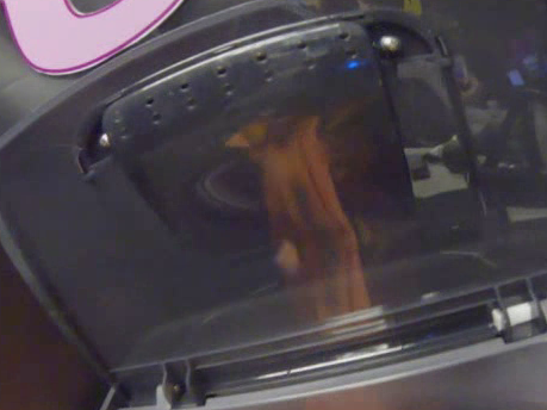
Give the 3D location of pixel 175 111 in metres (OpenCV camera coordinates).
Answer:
(-0.049, -0.055, 0.188)

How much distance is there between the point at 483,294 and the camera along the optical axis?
0.198 metres

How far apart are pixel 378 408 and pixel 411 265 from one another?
0.338 feet

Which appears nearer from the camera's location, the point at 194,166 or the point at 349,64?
the point at 349,64

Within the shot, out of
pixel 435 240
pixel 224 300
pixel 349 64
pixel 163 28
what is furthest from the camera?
pixel 163 28

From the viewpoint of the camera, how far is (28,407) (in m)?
0.195

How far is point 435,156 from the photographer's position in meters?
0.182

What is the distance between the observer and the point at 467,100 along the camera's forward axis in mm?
169

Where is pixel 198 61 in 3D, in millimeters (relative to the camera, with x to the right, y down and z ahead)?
(-38, -82, 178)

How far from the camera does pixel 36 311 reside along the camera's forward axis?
245mm

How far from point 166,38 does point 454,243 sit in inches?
7.79

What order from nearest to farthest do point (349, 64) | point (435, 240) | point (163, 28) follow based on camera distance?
point (349, 64) < point (435, 240) < point (163, 28)

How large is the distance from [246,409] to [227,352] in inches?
1.78

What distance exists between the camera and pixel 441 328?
0.204 metres

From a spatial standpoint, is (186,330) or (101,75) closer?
(101,75)

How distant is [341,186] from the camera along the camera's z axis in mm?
194

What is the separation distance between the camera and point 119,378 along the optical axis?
0.862ft

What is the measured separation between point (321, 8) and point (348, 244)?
0.464 feet

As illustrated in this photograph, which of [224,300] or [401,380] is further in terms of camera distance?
[224,300]

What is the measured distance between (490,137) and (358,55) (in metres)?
0.079

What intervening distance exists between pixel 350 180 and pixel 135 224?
122mm

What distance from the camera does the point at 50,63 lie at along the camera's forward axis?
0.406 meters

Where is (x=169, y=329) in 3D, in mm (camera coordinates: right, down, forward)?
(-72, 91, 243)
